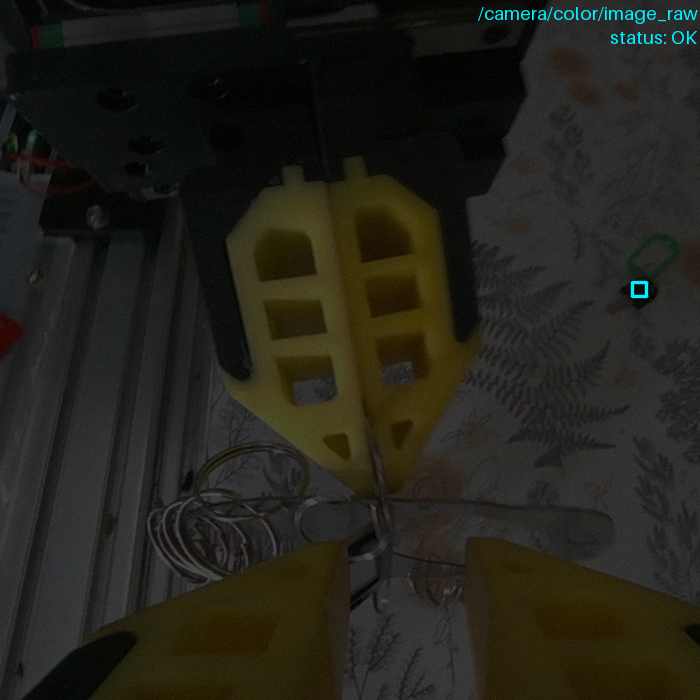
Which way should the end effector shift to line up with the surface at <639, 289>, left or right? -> right
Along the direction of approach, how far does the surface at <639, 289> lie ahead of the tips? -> ~0.278 metres
